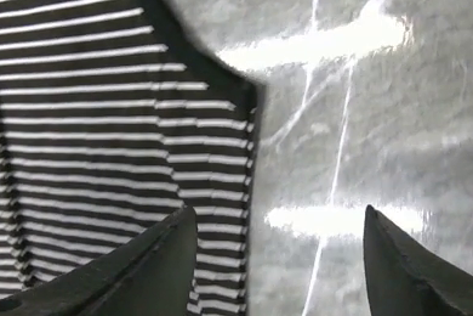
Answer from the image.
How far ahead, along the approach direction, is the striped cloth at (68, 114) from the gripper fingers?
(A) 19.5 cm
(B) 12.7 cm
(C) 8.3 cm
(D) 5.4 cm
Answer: (B)
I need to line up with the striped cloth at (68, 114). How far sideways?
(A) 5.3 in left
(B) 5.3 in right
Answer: (A)
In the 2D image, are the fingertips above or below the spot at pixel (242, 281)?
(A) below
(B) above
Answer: (B)
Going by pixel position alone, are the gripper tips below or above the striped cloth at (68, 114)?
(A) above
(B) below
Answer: (B)
